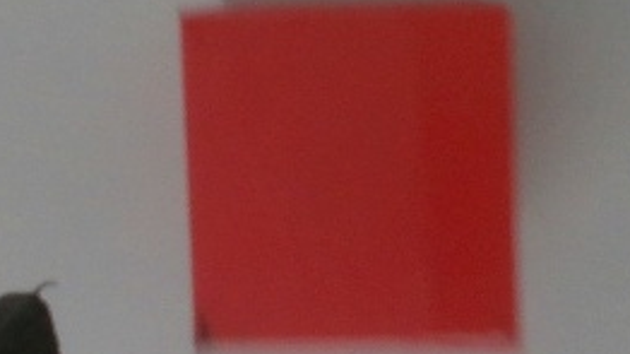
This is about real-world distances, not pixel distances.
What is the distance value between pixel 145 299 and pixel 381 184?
79 mm

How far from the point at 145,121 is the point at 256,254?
62mm

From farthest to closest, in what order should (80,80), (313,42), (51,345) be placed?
1. (80,80)
2. (313,42)
3. (51,345)

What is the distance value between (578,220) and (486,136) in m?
0.06

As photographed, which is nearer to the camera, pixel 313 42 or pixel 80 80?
pixel 313 42

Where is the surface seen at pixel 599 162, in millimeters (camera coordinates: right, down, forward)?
(57, -3, 215)

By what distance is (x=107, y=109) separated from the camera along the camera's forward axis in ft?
0.72

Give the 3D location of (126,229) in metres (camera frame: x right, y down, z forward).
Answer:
(-0.038, 0.010, 0.222)

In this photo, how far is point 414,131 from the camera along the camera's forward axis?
0.16 metres

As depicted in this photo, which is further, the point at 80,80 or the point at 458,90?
the point at 80,80

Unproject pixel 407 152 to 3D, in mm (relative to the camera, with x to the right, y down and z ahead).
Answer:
(14, -4, 162)

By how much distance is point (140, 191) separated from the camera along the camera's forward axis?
221mm

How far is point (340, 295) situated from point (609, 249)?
0.250ft

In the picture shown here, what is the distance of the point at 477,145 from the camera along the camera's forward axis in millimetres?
162

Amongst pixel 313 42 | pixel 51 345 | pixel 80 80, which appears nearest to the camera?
pixel 51 345

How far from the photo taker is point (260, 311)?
0.549 feet

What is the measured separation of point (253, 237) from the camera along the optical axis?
0.17m

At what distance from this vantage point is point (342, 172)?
6.39 inches

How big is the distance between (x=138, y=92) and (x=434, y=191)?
0.256ft

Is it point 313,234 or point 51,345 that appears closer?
point 51,345

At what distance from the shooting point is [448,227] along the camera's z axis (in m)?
0.16

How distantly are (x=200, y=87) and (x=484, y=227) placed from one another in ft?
0.16

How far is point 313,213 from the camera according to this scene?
163mm
